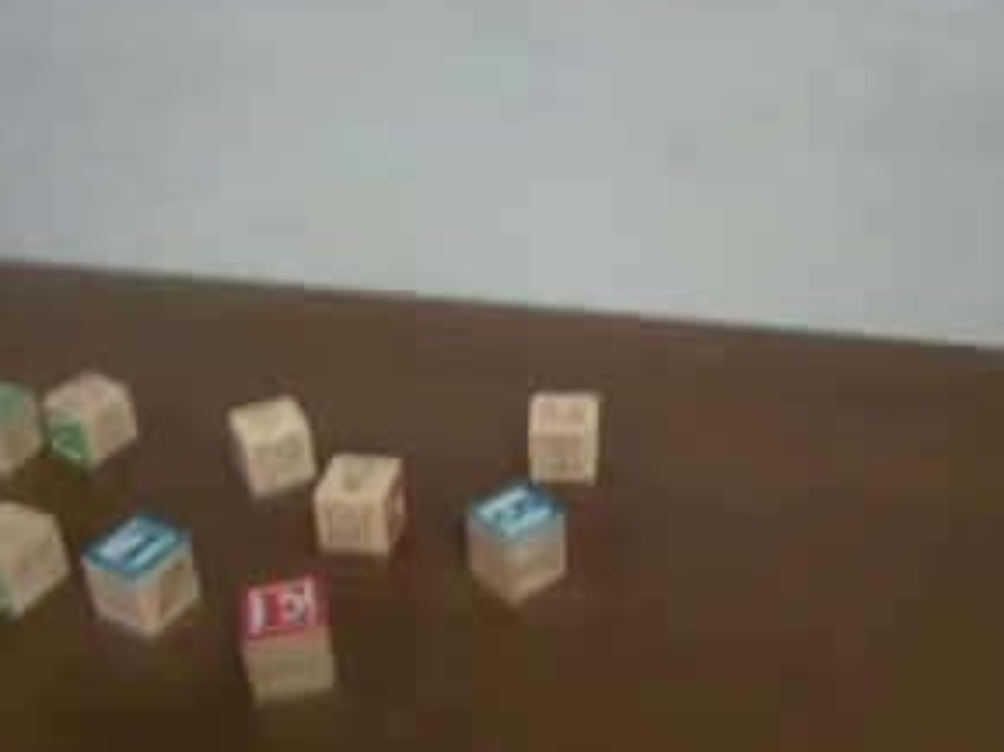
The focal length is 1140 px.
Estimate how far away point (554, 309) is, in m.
0.67
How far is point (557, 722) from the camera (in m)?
0.40
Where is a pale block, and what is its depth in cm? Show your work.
Position in the image: (362, 487)
Edge pixels: (360, 456), (360, 554)
Size in pixels = 554 - 456 = 98 px
Real size ≈ 4.2 cm
Depth = focal length · real size / size in pixels = 1140 · 4.2 / 98 = 48.9 cm
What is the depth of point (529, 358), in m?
0.62
